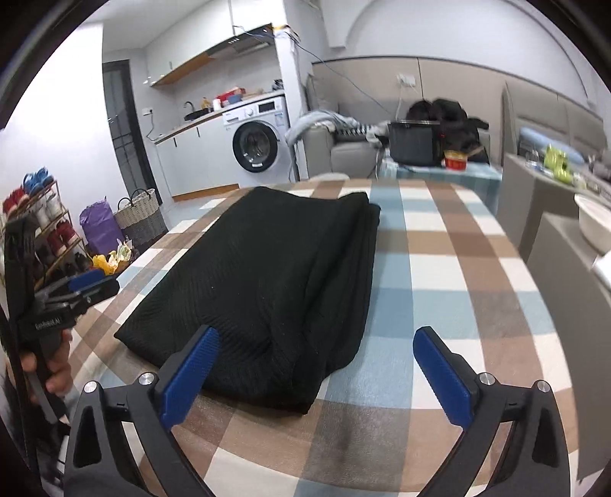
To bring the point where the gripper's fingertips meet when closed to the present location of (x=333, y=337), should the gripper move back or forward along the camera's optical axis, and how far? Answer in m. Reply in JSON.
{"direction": "forward", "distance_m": 0.049}

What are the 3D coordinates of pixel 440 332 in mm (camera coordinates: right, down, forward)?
(116, 62, 187)

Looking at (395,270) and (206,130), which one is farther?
(206,130)

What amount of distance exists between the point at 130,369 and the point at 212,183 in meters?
2.761

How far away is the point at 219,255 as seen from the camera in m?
0.299

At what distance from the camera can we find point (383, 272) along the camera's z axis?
0.268 metres

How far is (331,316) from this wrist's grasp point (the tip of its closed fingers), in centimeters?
6.5

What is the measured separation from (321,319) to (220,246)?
0.671 feet

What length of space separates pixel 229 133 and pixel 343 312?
7.764 ft

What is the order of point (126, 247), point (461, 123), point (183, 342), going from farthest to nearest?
point (461, 123)
point (126, 247)
point (183, 342)

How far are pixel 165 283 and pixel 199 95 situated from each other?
3459 millimetres

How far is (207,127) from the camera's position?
6.765ft

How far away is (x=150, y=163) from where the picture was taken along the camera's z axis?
94.95 inches

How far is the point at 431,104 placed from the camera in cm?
163.3

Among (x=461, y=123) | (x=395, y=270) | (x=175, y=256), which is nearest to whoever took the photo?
(x=395, y=270)

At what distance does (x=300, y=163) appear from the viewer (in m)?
2.017

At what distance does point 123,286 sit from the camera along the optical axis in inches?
12.92

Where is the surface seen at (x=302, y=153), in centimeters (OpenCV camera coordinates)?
(-10.3, -97.1, 188.5)

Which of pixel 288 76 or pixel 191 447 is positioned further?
pixel 288 76

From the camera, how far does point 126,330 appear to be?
0.207 m

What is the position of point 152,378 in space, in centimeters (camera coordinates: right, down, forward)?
(-5.8, 4.0, 6.2)

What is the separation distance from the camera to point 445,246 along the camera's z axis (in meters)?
0.292

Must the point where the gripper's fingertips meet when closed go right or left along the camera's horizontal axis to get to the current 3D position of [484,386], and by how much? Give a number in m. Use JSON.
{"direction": "right", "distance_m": 0.058}

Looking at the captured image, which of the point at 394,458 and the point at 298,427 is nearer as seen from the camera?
the point at 394,458

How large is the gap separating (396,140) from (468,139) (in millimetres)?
643

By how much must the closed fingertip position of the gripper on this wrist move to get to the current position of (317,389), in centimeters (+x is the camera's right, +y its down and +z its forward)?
(0.1, 5.1, 1.8)

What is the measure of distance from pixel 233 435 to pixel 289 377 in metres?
0.077
